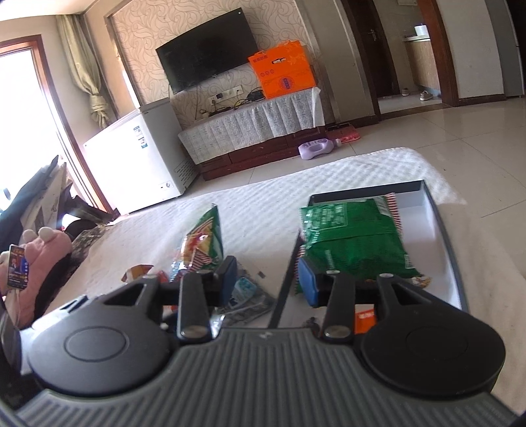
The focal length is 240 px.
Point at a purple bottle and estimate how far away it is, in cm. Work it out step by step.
Location: (317, 146)
Edges: (299, 153), (340, 139)
Apparent size = sqrt((340 - 299)^2 + (153 - 139)^2) = 43 px
Real size: about 33.3 cm
Distance from the camera = focal length * real size / apparent size = 240 * 33.3 / 43 = 185.9 cm
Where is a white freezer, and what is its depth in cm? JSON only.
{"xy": [138, 154], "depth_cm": 187.1}
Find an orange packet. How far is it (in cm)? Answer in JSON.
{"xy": [365, 320], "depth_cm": 17.8}
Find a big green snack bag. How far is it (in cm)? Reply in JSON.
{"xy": [352, 236], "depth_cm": 22.4}
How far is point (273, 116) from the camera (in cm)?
179.0
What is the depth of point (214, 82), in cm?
209.5
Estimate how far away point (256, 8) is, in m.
1.68
